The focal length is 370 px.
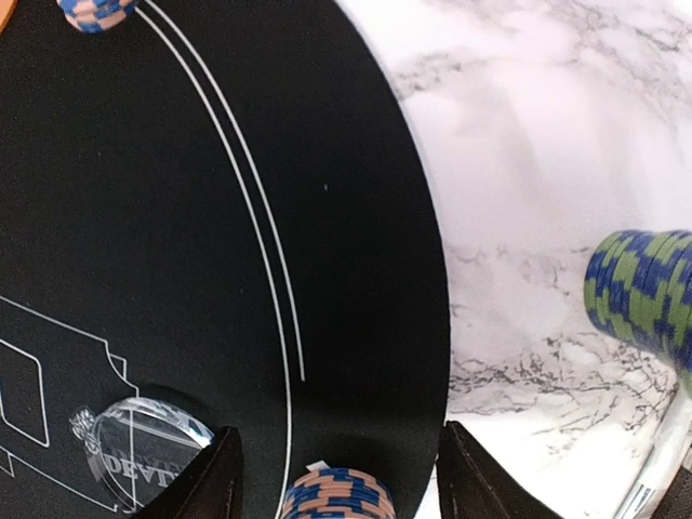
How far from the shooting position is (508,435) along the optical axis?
4.53 inches

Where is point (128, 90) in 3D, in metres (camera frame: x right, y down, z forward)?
(-0.070, -0.056, 0.104)

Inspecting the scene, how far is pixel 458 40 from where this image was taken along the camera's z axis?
0.339ft

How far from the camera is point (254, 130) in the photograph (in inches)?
4.12

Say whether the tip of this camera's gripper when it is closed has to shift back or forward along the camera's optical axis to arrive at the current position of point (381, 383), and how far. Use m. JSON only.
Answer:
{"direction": "forward", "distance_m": 0.018}

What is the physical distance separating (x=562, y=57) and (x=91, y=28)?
171mm

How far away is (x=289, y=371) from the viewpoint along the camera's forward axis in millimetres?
111

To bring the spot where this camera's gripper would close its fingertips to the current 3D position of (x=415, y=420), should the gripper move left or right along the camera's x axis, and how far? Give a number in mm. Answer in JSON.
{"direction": "right", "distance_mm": 25}

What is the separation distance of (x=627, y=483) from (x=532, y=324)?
0.11 meters

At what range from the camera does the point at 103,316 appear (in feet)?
0.36

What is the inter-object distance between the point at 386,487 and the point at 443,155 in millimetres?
114

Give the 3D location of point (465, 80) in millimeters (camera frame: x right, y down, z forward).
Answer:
(41, -56, 105)

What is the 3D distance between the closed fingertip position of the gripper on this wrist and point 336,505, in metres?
0.02

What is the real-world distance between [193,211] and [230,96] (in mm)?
37

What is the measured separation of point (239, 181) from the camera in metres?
0.11

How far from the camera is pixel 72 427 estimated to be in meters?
0.12

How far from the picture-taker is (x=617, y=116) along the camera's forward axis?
10.4 cm

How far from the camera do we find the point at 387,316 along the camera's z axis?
10.9 cm

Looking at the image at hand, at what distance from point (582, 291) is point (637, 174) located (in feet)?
0.17

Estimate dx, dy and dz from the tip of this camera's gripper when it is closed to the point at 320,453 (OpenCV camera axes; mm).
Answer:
(-7, 14, 20)

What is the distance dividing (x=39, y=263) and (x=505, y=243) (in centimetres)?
16.5

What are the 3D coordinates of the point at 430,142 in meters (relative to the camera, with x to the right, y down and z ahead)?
(0.028, -0.035, 0.106)
